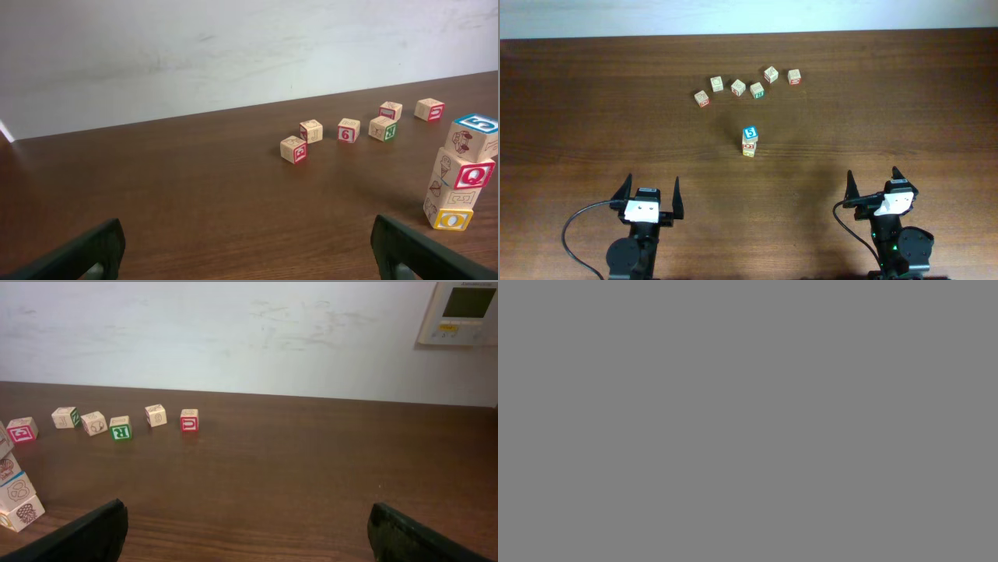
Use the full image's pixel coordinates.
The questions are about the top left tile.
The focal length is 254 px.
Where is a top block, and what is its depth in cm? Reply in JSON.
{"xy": [473, 136], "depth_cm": 21.8}
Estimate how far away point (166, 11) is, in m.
0.514
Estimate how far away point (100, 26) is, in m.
0.518
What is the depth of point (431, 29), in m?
0.569
